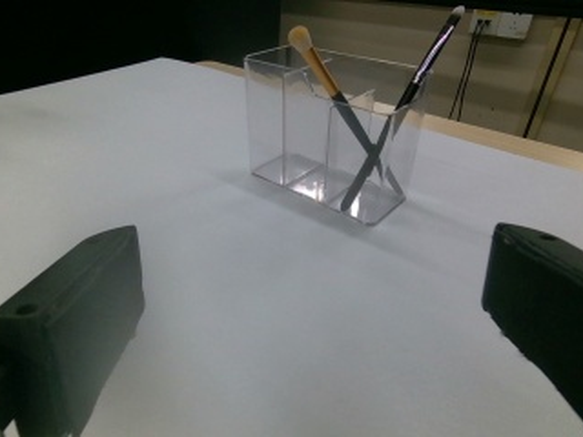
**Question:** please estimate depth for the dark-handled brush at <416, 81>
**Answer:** 0.27 meters.

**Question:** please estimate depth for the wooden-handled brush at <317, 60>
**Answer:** 0.24 meters.

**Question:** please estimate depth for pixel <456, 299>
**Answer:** 0.23 meters.

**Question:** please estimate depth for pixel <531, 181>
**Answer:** 0.35 meters.

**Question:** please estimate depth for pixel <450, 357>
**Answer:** 0.20 meters.

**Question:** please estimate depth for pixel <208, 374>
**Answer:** 0.19 meters.

